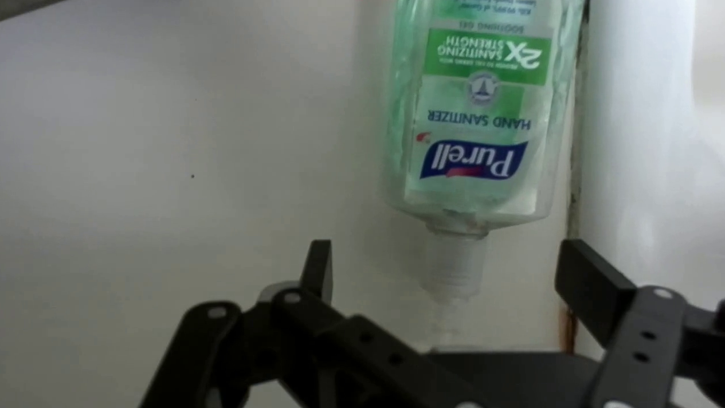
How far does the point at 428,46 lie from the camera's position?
15.7 cm

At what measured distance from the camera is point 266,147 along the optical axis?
0.665ft

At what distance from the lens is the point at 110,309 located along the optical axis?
8.54 inches

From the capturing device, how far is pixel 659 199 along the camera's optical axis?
18.8cm

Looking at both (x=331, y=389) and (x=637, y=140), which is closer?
(x=331, y=389)

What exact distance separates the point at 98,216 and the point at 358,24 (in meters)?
0.158

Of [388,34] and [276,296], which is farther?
[388,34]

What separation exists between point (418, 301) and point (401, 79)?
106 mm

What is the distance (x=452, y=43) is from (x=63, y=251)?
212 millimetres

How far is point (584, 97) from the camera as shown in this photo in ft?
0.624

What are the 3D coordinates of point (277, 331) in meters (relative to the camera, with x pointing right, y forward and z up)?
(-0.023, 0.111, -0.034)

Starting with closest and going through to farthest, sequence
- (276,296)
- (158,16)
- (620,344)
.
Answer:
(620,344)
(276,296)
(158,16)

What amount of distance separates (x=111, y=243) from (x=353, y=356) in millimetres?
179

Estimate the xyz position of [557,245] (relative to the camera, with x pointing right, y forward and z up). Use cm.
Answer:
(9.4, 20.2, -2.0)

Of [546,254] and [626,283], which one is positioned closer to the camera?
[626,283]

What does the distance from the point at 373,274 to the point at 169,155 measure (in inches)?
4.53

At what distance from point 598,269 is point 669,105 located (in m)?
0.102

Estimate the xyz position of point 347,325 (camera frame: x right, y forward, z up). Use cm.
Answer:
(-0.4, 9.6, -2.8)

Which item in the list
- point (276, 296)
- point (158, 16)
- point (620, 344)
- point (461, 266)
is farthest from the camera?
point (158, 16)

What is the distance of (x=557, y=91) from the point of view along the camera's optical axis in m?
0.164

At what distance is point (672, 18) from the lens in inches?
7.04

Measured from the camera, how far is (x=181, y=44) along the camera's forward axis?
199 millimetres

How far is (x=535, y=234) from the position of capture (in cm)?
20.1
